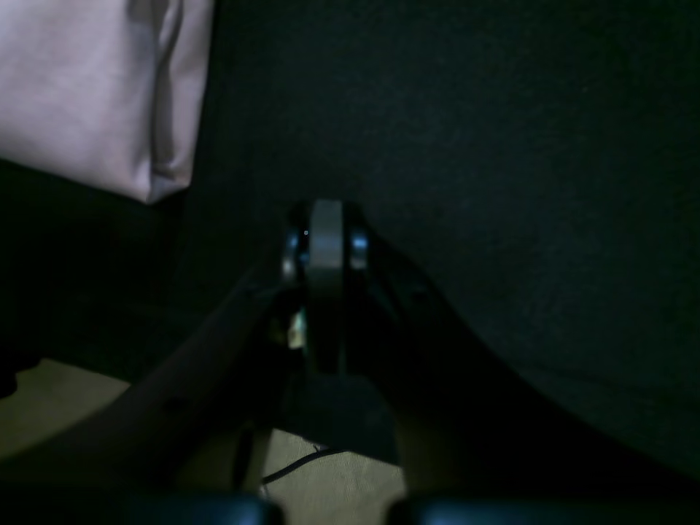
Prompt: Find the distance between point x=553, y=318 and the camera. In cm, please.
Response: 14.7 cm.

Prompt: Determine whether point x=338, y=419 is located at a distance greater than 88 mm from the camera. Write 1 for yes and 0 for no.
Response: 1

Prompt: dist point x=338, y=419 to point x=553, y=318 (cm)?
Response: 9.3 cm.

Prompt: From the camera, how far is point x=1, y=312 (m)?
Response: 0.201 m.

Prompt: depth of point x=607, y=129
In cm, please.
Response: 13.6 cm.

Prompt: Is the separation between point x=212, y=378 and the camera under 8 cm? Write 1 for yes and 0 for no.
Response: 1

